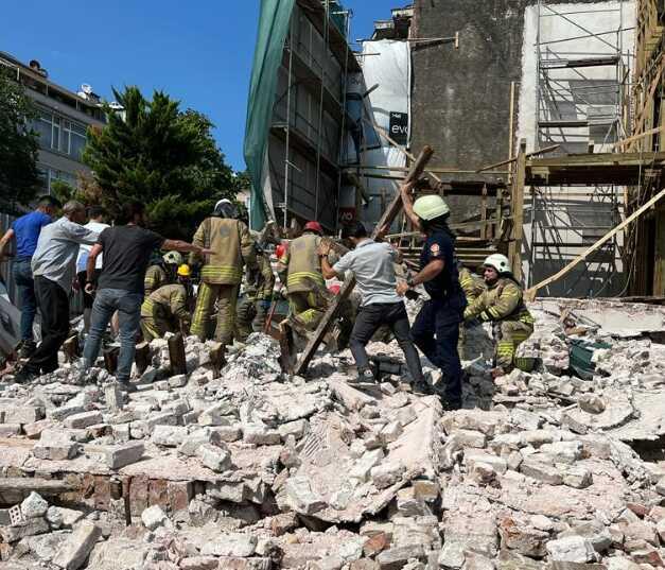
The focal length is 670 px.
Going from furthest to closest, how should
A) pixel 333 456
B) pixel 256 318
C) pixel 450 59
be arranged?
pixel 450 59, pixel 256 318, pixel 333 456

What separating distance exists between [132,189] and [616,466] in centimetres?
1605

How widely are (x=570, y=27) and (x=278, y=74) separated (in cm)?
822

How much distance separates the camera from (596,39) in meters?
17.7

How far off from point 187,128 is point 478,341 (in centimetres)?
1331

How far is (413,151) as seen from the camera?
745 inches

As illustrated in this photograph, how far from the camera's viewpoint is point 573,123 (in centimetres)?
1730

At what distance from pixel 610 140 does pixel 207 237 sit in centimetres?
1373

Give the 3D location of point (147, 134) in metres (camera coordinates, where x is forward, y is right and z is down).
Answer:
(18.69, -5.13, -4.19)

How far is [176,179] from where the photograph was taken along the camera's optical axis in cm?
1880

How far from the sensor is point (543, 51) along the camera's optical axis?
711 inches

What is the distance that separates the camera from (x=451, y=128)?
18.8 meters

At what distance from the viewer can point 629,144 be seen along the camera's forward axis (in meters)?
16.3

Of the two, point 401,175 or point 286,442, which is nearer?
point 286,442

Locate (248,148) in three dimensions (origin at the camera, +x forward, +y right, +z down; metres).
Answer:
(14.20, -1.77, -2.89)

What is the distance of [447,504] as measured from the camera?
3633 mm

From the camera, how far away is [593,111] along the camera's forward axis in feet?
57.2

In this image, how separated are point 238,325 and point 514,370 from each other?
3438mm

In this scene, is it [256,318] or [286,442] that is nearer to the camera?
[286,442]

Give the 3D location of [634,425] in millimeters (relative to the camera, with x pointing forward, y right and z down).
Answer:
(5730, 2576, 1193)

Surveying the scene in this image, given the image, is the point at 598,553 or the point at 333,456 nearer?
the point at 598,553

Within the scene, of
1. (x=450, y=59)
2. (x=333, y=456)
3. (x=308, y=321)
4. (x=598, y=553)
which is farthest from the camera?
(x=450, y=59)

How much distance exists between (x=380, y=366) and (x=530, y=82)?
14.2 metres
